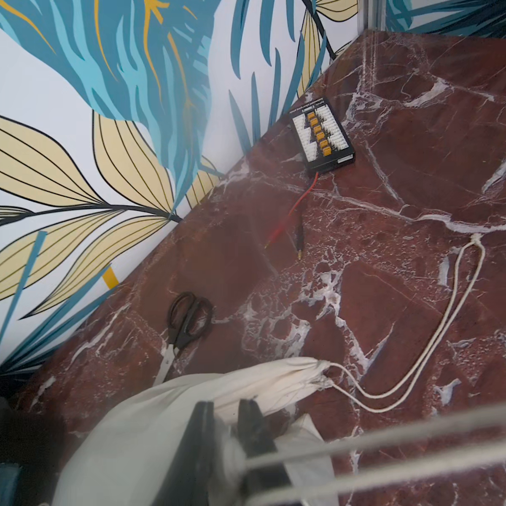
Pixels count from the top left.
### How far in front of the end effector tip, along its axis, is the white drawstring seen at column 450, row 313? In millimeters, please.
About 167 millimeters

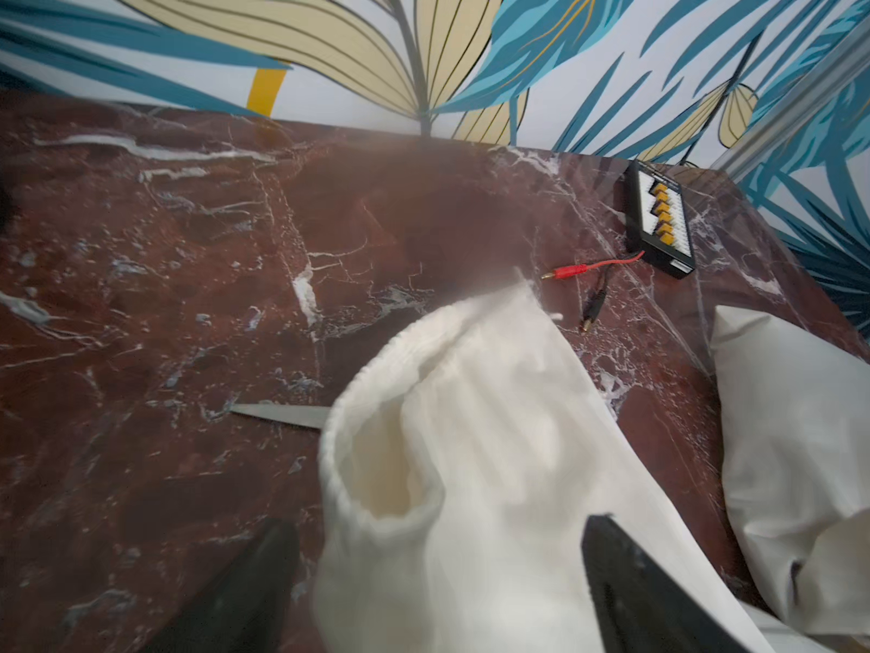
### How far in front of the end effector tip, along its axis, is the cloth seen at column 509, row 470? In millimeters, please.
About 53 millimeters

